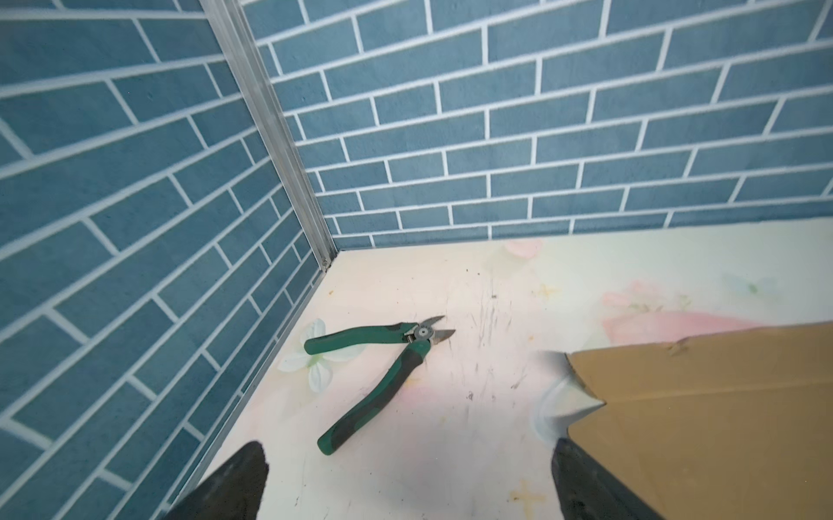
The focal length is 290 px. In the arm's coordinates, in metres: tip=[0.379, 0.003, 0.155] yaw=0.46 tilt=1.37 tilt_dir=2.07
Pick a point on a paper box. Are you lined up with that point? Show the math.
Paper box: pixel (721, 405)
Where the gripper would land if lowered vertically: below the image
Offset right in the image ≈ 0.227 m
Offset up in the image ≈ 0.080 m
Image right, in the arm's axes = (cos(yaw), sin(yaw)) = (cos(0.46), sin(0.46)) = (0.896, 0.444)
Image up, in the arm's axes = (-sin(yaw), cos(yaw)) = (-0.444, 0.896)
Move = offset right · image right + offset up · image up = 0.227 · (0.896, 0.444) + 0.080 · (-0.444, 0.896) = (0.168, 0.172) m
Goal = tip + move = (0.379, 0.003) + (0.168, 0.172) = (0.547, 0.175) m
Distance to move = √(0.168² + 0.172²) = 0.240 m
Lined up (within 0.02 m)? 0.240 ≥ 0.02, so no
